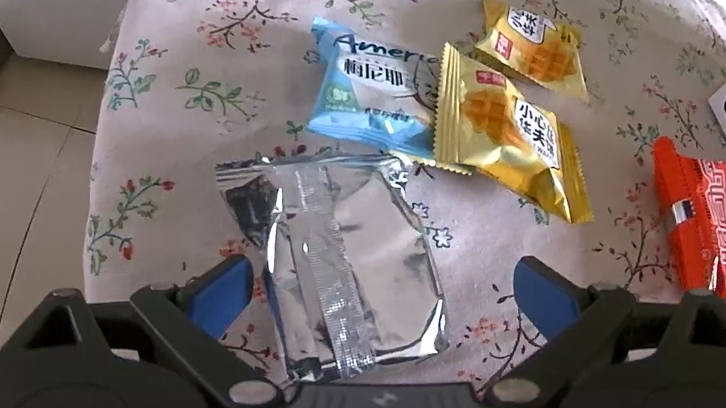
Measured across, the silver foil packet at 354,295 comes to 0.06 m.
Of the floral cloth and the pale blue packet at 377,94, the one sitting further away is the floral cloth.
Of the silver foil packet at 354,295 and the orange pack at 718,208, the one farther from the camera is the orange pack.
